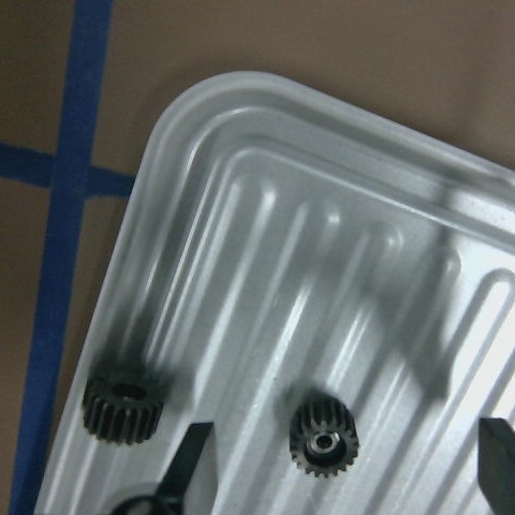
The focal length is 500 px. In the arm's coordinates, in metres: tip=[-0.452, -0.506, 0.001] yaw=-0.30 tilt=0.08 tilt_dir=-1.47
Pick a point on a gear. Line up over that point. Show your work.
Gear: pixel (323, 439)
Where the gripper would land: (344, 437)
Error right in the image ≈ -0.007 m
Error up in the image ≈ 0.001 m
Image right, in the arm's axes = (cos(yaw), sin(yaw)) = (cos(-0.30), sin(-0.30)) = (0.955, -0.296)
Image up, in the arm's axes = (-sin(yaw), cos(yaw)) = (0.296, 0.955)
Move = error right · image right + error up · image up = -0.007 · (0.955, -0.296) + 0.001 · (0.296, 0.955) = (-0.006, 0.003) m
New position = tip + move = (-0.452, -0.506) + (-0.006, 0.003) = (-0.458, -0.503) m
Length of the move = √((-0.006)² + 0.003²) = 0.007 m
Lined up before the move (within 0.02 m)? 0.007 < 0.02, so yes
